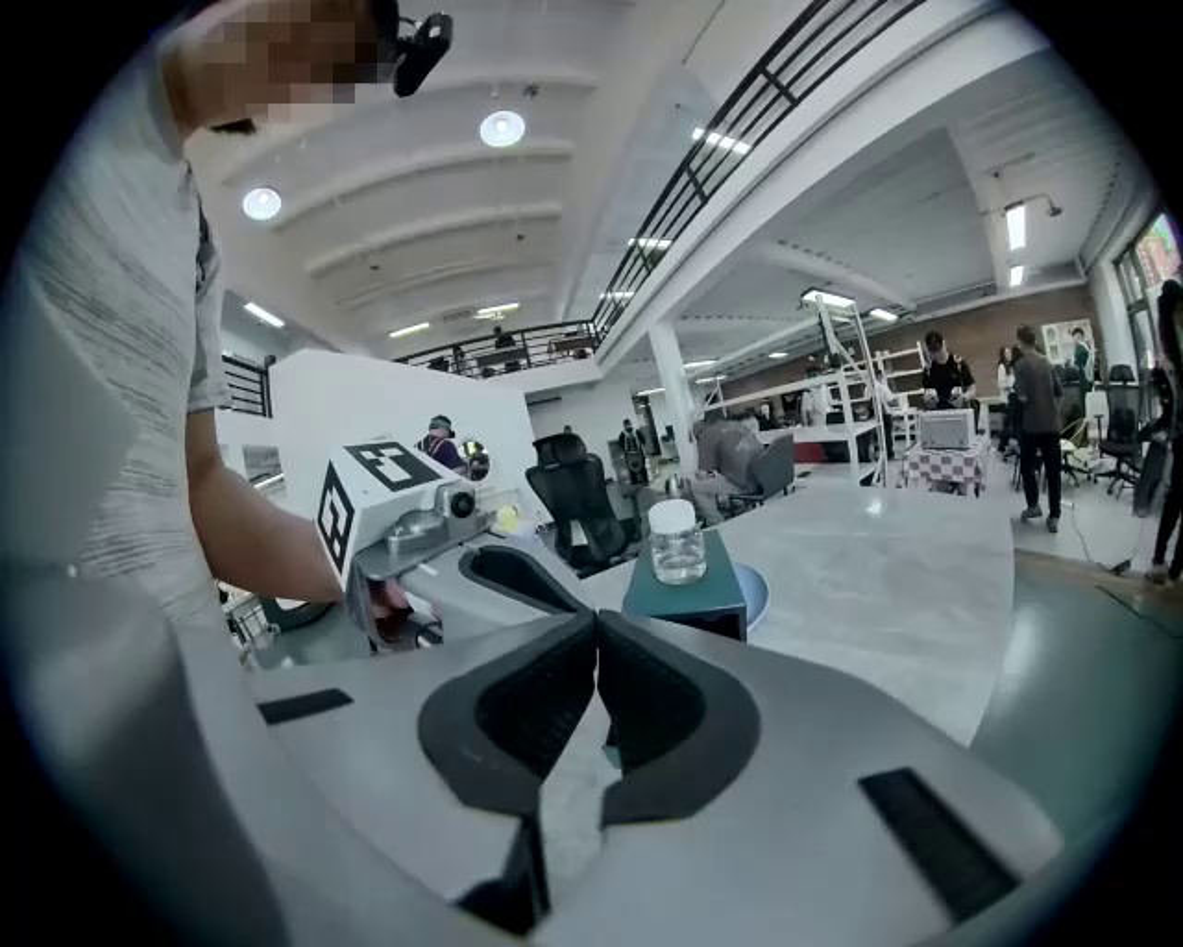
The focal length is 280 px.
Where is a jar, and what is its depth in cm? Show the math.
Pixel: (679, 542)
Edges: (651, 544), (703, 537)
Span in pixels = sqrt((703 - 651)^2 + (544 - 537)^2) = 52 px
Actual span ≈ 7.4 cm
Depth = focal length * actual span / span in pixels = 280 * 7.4 / 52 = 39.8 cm
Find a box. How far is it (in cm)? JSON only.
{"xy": [684, 598], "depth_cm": 33.7}
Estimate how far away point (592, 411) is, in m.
5.71
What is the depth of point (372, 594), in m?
0.13
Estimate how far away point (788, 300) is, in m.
3.22
